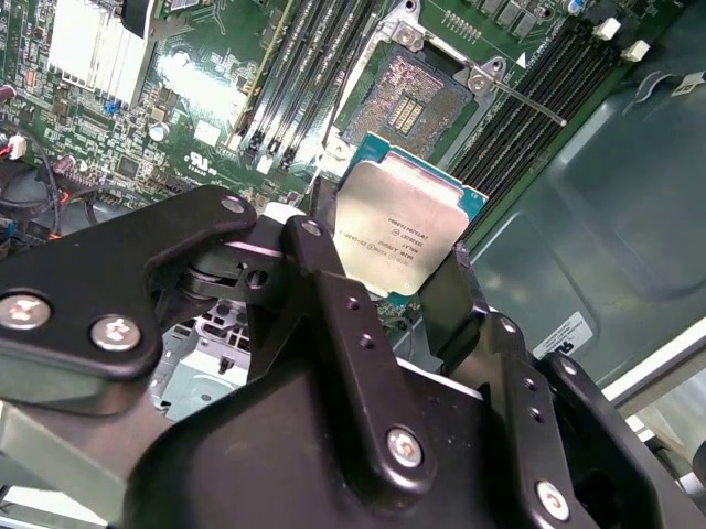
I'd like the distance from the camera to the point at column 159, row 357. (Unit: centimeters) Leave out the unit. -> 6.4
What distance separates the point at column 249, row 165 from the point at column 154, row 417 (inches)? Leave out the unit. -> 8.8
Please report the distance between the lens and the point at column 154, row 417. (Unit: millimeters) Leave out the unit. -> 64
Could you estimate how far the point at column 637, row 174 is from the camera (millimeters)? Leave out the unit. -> 202
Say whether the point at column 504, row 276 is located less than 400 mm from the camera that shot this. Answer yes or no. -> Yes
